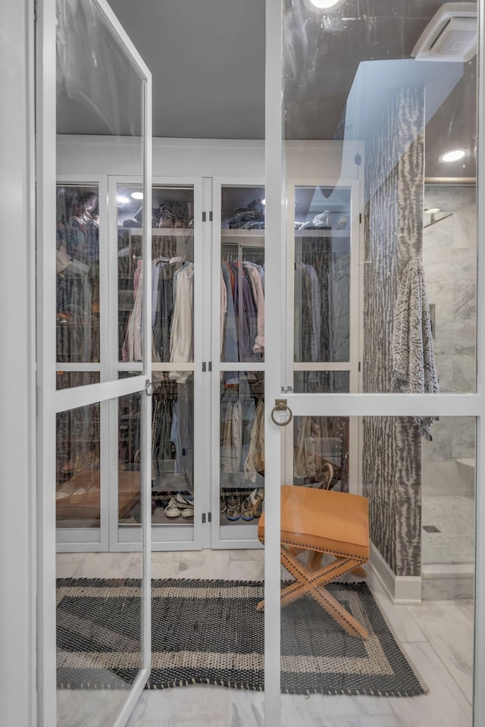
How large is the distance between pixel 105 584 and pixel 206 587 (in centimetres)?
109

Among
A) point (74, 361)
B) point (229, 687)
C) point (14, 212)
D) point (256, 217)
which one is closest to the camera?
point (14, 212)

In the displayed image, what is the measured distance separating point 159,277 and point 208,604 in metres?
1.93

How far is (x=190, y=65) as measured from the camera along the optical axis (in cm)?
207

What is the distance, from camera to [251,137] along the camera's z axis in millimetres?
2766

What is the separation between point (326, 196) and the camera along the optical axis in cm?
126

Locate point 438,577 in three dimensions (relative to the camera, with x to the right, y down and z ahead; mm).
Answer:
(587, 640, 1289)

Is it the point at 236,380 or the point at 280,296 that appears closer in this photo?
the point at 280,296

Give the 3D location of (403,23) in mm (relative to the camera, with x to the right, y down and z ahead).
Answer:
(467, -984, 1247)

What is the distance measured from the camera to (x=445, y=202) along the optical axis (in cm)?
126

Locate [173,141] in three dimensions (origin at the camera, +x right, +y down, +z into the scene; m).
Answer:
(-0.44, -1.42, 2.75)

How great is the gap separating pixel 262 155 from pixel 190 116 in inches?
21.5

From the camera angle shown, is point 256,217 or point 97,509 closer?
point 97,509

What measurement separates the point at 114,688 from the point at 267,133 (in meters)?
1.84

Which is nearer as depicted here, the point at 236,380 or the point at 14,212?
the point at 14,212

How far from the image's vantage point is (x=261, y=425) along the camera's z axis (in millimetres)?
2916

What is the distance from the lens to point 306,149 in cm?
123

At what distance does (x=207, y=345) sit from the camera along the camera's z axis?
2.82 metres

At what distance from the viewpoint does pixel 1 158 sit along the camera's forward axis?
3.01ft

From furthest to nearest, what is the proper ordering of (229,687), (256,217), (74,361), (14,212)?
(256,217) > (229,687) > (74,361) > (14,212)

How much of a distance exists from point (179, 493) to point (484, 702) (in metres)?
1.97

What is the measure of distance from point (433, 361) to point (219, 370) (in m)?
1.72

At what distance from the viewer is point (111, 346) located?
56.5 inches
